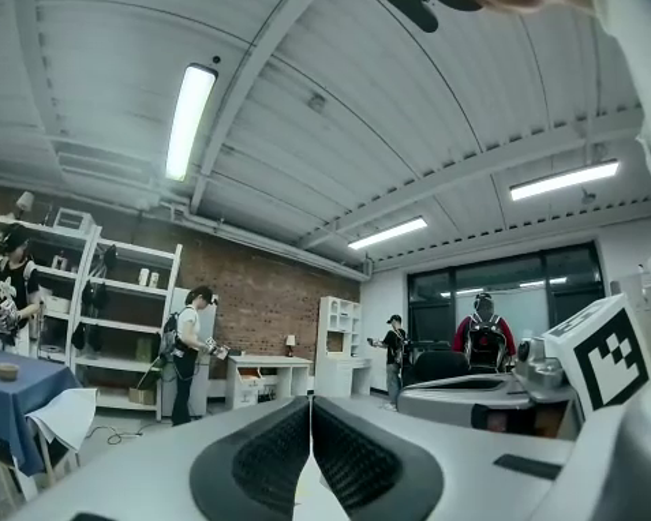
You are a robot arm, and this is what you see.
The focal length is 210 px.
1. Pixel 253,368 further away than pixel 296,213? Answer yes or no.
no
2. Could you work out the distance between pixel 253,368 and pixel 296,213?
2.30 m
3. Give the depth of pixel 366,168 relative to the camera.
2.19 m
4. what depth is pixel 299,363 at
2.70 m
